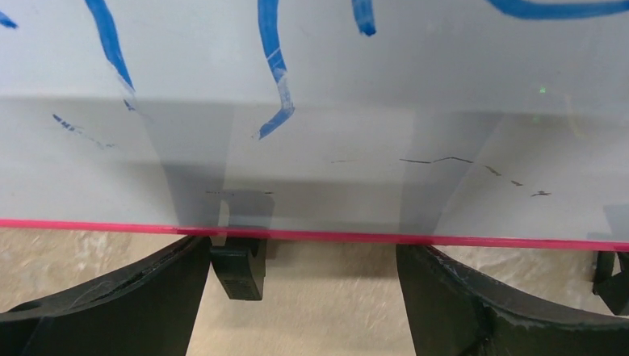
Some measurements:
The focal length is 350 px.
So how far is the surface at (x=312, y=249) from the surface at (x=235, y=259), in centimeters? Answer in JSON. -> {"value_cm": 4.1}
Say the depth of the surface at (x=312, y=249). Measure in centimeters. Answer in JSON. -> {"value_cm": 15.3}
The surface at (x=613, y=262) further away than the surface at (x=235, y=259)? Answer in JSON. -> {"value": true}
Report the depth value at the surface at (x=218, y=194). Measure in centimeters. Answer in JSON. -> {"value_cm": 9.8}
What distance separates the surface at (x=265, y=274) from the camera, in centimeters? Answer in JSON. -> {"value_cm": 15.6}
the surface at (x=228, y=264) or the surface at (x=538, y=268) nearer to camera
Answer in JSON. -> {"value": "surface at (x=228, y=264)"}
